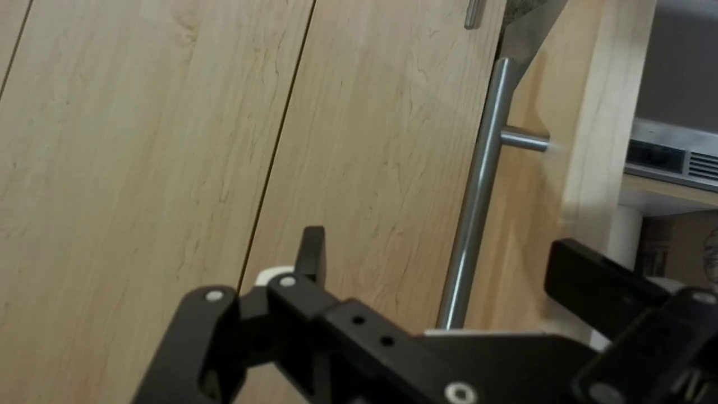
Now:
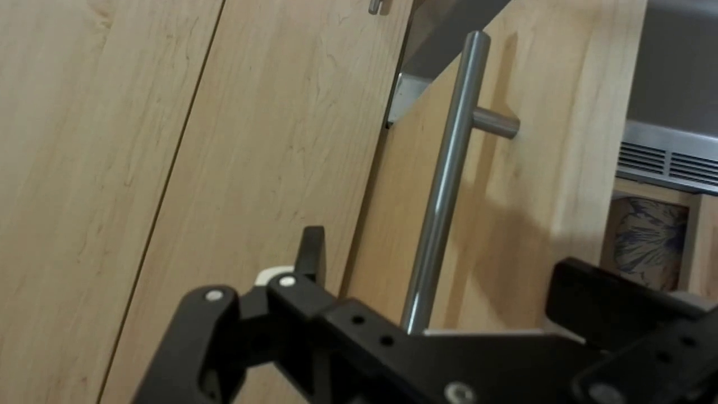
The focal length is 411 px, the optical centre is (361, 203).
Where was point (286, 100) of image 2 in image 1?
[379, 115]
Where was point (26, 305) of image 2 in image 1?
[127, 321]
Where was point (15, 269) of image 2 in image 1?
[115, 285]
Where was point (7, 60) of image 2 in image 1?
[92, 74]
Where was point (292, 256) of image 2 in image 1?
[391, 271]
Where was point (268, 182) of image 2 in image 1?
[364, 197]
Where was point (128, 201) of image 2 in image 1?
[224, 217]
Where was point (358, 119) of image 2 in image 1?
[452, 135]
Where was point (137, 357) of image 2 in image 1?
hidden
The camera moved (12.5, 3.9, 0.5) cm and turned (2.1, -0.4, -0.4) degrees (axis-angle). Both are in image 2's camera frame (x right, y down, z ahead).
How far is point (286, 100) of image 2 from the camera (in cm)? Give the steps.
Match in image 1: (379, 115)
Lens distortion: small
Without the rotation = (379, 115) rotated by (-2.1, 0.4, 0.4) degrees = (382, 131)
Shift in x = 382 - 286 = 96 px
Pixels from centre = 382 - 361 = 21 px
Depth = (focal length * move right - pixels from centre * move ahead) / shift = (411 * 12.5 - 21 * 0.5) / 96 = (5137.5 - 10.5) / 96 = 5127 / 96 = 53.4 cm
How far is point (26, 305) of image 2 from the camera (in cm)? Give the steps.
Match in image 1: (127, 321)
Lens distortion: small
Without the rotation = (127, 321) rotated by (-2.1, 0.4, 0.4) degrees = (127, 335)
Shift in x = 127 - 26 = 101 px
Pixels from centre = 127 - 361 = -234 px
Depth = (focal length * move right - pixels from centre * move ahead) / shift = (411 * 12.5 - (-234) * 0.5) / 101 = (5137.5 - (-117)) / 101 = 5254.5 / 101 = 52.0 cm
